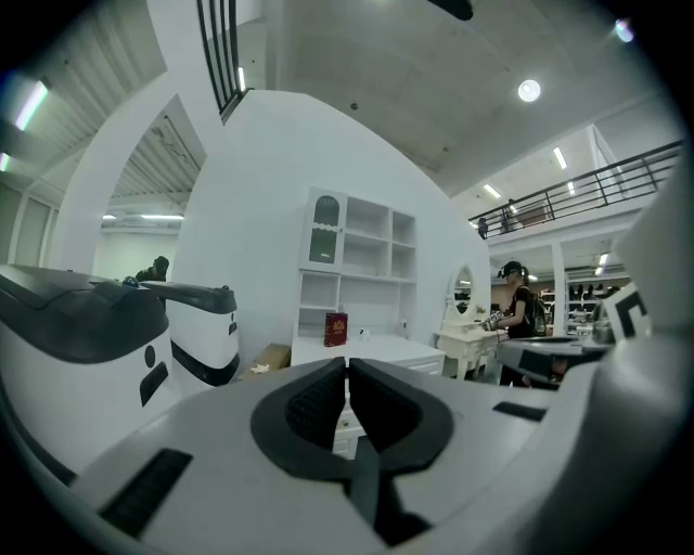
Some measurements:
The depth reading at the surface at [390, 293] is 1601 mm.
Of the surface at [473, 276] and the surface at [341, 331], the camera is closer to the surface at [341, 331].
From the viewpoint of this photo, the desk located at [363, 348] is 1075 mm away.
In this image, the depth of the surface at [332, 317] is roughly 1082 mm.
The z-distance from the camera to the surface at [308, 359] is 811 mm.
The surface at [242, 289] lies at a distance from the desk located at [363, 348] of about 1055 mm.
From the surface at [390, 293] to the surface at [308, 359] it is 1063 mm.
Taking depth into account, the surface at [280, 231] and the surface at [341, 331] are 964 mm apart.
